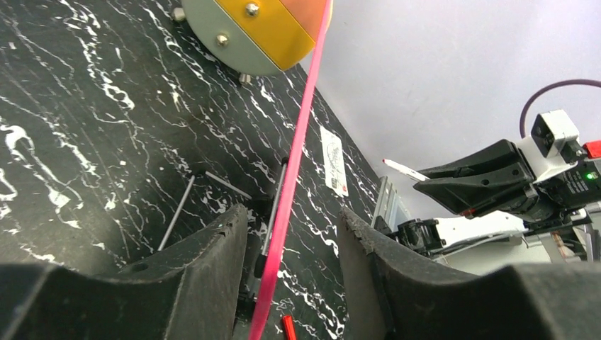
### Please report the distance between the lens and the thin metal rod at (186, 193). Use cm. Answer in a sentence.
Relative to the camera, the thin metal rod at (186, 193) sits at a depth of 42.0 centimetres.

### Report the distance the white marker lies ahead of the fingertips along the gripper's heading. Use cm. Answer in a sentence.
For the fingertips to be even with the white marker, the arm must advance 16.2 centimetres.

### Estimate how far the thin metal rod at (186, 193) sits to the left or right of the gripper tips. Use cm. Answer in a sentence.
The lateral offset of the thin metal rod at (186, 193) from the gripper fingertips is 14.6 centimetres to the left.

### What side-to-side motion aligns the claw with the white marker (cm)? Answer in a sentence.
The lateral shift required before the jaws line up with the white marker is 14.6 centimetres to the right.

